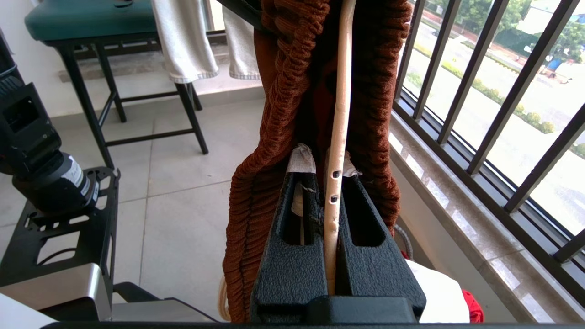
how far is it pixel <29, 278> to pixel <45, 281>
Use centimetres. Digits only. 2.9
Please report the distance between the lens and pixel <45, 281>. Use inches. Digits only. 16.3
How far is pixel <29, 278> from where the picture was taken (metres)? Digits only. 0.420
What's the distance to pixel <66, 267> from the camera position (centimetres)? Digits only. 44.2
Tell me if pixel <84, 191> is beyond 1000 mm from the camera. No
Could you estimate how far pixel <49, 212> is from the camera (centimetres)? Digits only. 47.9
